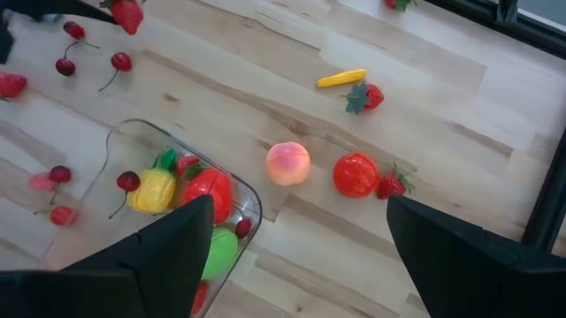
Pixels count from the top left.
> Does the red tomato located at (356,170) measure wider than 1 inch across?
Yes.
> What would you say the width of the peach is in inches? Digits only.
2.1
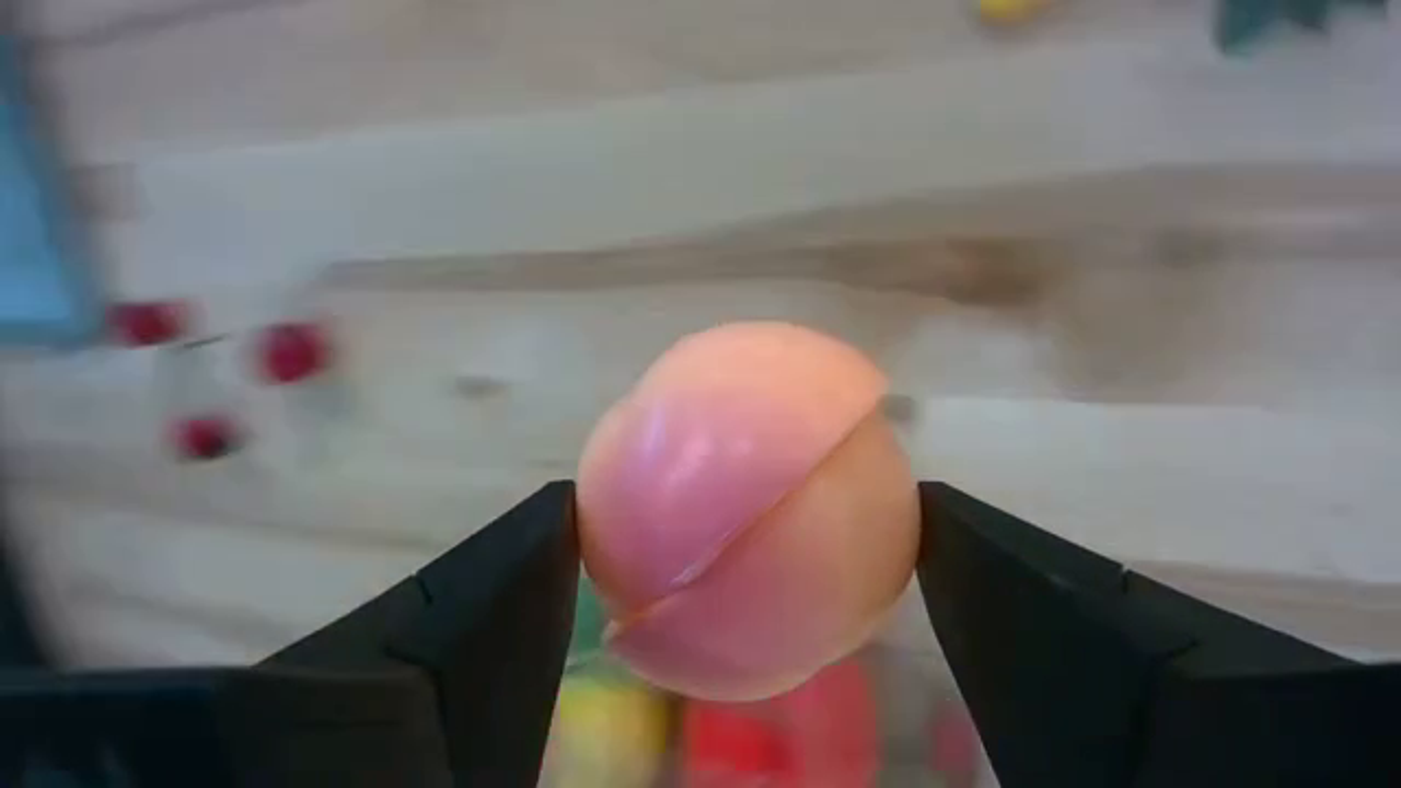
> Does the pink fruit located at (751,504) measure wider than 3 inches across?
No.
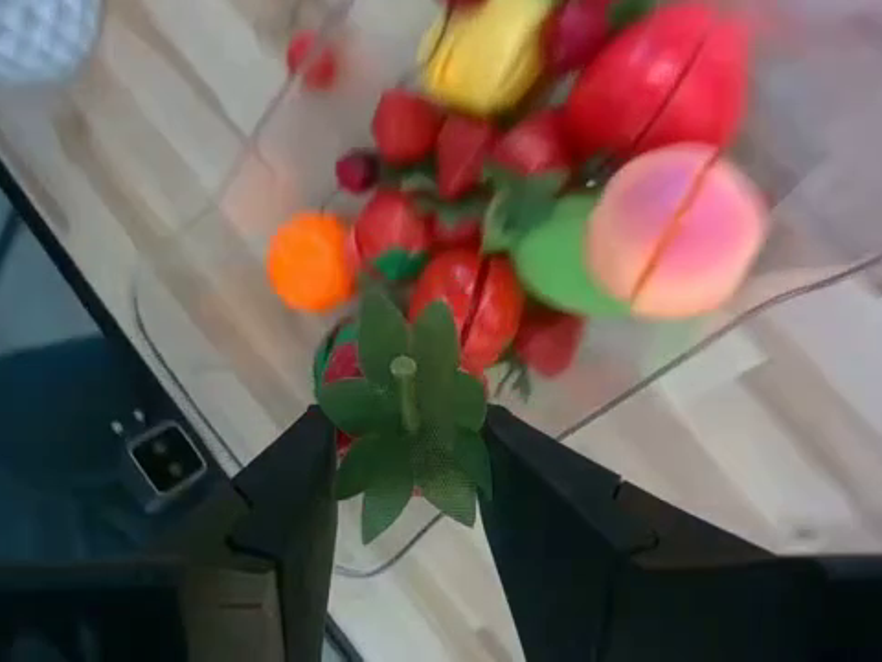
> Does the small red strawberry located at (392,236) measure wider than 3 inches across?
No.
